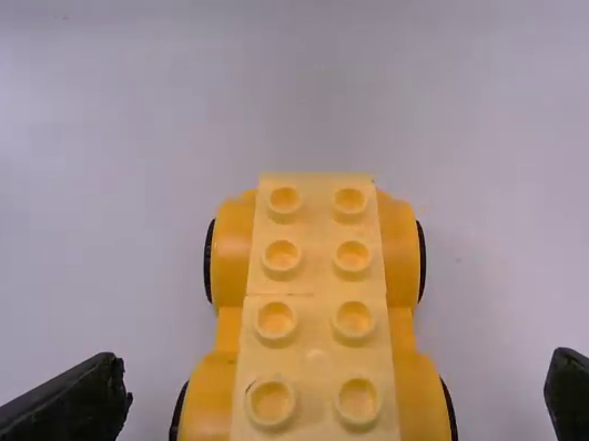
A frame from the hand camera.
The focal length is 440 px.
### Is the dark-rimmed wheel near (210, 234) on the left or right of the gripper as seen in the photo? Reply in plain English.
Compared with the jaws, the dark-rimmed wheel near (210, 234) is off to the left.

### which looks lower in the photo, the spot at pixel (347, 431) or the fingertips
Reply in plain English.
In the photo, the spot at pixel (347, 431) appears lower than the fingertips.

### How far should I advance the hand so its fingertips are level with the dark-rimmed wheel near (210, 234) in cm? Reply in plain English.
Depth-wise, along the approach, the dark-rimmed wheel near (210, 234) lies in front of the fingers by 3.6 cm.

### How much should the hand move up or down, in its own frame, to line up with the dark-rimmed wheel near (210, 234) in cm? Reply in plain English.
The up/down move of the end effector in its own frame that lines it up with the dark-rimmed wheel near (210, 234) is 1.6 cm up.

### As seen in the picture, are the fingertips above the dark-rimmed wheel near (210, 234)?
No.

